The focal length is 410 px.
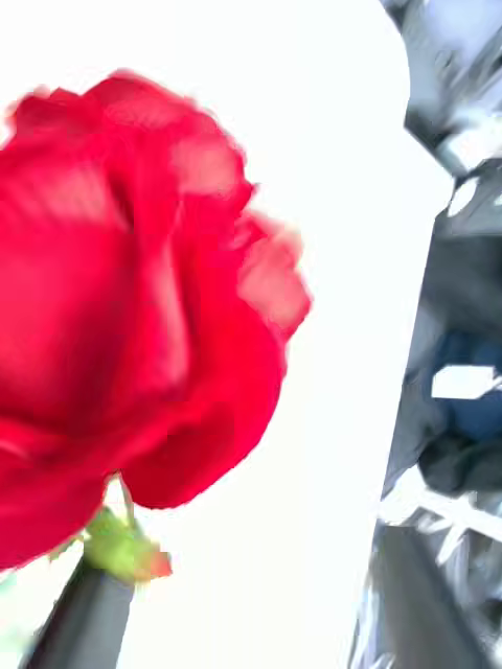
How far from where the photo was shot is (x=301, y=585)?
230 mm

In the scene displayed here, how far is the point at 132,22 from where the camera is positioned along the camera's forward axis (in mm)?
202

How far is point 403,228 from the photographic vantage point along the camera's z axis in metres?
0.197

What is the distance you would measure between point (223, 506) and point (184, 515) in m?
0.025

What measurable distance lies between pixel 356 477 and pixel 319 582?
0.211ft

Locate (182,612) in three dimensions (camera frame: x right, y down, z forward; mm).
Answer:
(-40, 176, 260)

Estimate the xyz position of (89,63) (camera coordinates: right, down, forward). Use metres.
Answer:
(-0.074, -0.130, 0.193)

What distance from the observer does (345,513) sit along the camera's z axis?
0.217m

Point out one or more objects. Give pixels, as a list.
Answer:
- red flower (127, 303)

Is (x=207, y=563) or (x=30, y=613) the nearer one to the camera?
(x=30, y=613)

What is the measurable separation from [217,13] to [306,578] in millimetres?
325

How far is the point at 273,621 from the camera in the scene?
23.9cm

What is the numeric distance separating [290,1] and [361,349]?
234mm

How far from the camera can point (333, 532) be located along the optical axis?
22.0 centimetres

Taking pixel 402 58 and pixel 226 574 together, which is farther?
pixel 402 58

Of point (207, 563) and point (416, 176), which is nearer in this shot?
point (416, 176)

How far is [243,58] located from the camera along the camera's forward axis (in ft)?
0.815

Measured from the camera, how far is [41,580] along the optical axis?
20.4cm
